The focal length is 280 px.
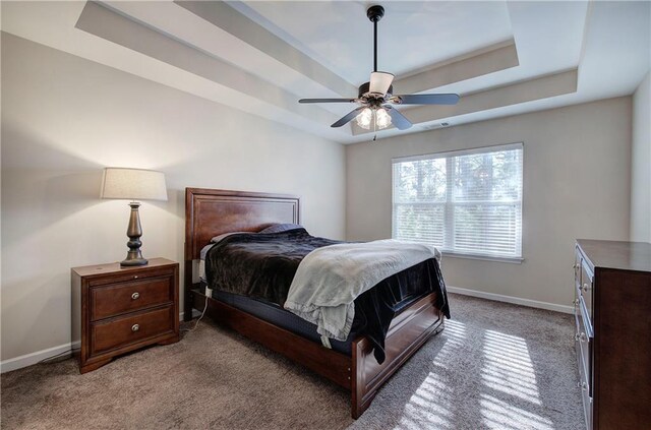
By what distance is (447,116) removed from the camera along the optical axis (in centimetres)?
381

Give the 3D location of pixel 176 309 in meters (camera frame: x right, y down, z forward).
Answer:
(-1.35, 0.86, 2.58)

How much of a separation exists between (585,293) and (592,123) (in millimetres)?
2663

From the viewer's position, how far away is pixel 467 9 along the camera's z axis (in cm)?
235

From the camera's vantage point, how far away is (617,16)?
177 cm

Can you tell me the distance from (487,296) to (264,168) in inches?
141

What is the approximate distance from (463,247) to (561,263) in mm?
1108

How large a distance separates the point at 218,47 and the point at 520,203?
3869mm

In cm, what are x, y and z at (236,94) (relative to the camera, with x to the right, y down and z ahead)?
(-100, -136, 320)

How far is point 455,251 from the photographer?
4.18 metres

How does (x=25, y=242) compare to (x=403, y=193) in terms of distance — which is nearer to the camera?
(x=25, y=242)

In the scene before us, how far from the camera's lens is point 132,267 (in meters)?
2.35

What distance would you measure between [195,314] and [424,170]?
12.4 feet

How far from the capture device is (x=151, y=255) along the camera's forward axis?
2.91 meters

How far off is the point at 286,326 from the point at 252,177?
2.29 m

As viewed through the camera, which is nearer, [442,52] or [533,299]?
[442,52]

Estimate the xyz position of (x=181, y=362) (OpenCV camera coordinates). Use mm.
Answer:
(-1143, 1171, 2256)

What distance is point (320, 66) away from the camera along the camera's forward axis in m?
3.25

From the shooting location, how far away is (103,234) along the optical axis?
2598 millimetres

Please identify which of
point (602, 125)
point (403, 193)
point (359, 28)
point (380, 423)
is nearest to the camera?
point (380, 423)

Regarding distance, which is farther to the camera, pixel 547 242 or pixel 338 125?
pixel 547 242

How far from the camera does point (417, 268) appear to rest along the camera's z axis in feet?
8.23

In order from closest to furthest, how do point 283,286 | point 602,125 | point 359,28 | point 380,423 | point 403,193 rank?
point 380,423 → point 283,286 → point 359,28 → point 602,125 → point 403,193
